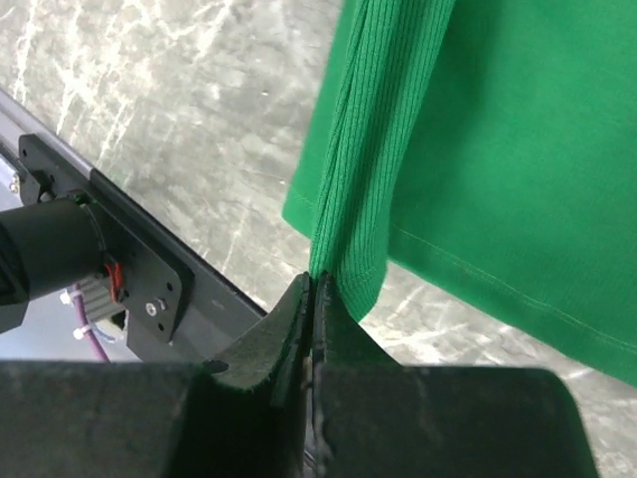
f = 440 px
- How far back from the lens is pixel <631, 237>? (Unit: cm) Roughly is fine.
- ~14 cm.
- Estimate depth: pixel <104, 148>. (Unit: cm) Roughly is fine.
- ~31 cm.
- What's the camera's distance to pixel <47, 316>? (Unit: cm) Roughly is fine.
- ~44 cm.
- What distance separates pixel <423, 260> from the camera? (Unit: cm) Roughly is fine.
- ~19 cm.
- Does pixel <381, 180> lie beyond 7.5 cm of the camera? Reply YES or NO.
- YES.
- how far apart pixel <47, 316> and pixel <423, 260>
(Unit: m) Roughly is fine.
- ~0.41 m.
